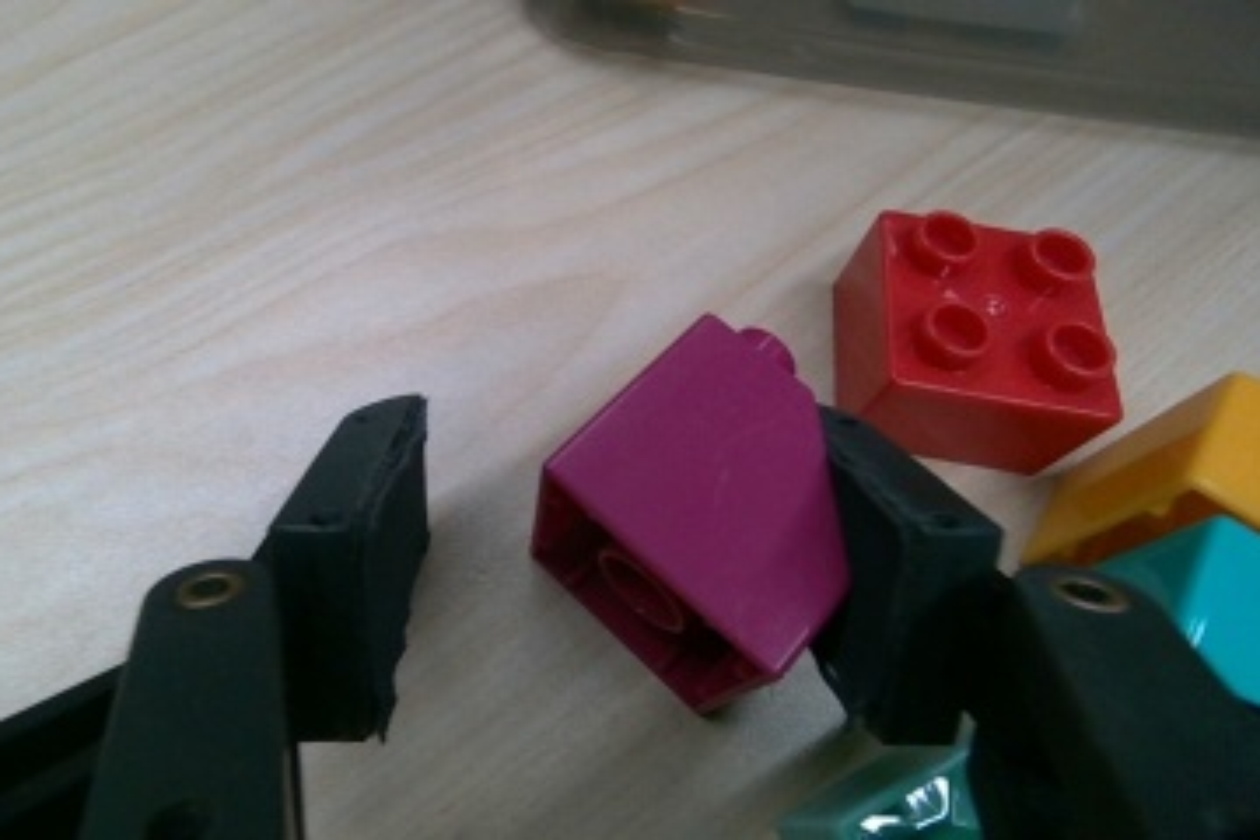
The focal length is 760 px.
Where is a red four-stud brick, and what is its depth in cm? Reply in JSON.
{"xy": [978, 351], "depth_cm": 10.1}
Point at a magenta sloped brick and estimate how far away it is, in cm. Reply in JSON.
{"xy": [691, 509], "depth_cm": 7.6}
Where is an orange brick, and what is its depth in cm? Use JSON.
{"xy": [1174, 463], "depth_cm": 8.9}
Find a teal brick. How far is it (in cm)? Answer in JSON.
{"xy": [1209, 586], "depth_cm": 7.8}
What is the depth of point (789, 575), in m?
0.074
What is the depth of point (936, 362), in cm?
10.3
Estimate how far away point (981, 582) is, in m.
0.066
